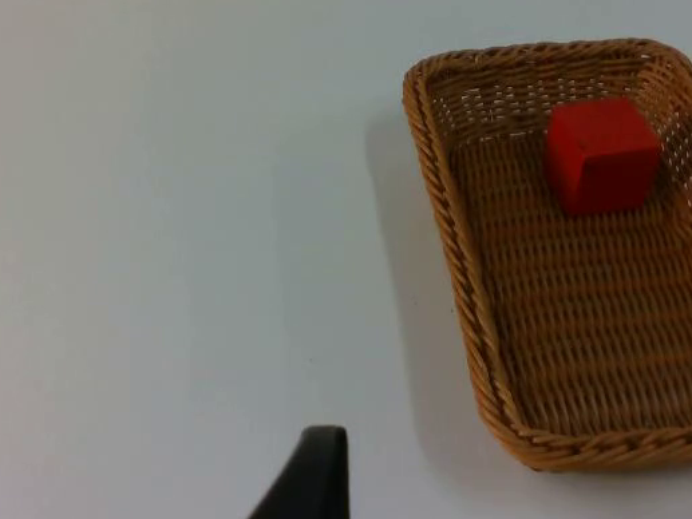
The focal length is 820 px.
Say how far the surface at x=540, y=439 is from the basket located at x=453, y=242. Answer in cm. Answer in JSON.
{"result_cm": 12.0}
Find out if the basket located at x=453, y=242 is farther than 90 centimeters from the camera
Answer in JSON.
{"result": false}
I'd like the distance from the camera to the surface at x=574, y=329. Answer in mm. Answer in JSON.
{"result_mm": 457}
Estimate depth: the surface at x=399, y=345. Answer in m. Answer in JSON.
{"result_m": 0.470}
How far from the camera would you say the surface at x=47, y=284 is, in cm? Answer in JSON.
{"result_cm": 51.0}
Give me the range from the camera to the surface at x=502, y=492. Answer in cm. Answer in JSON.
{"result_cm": 41.2}
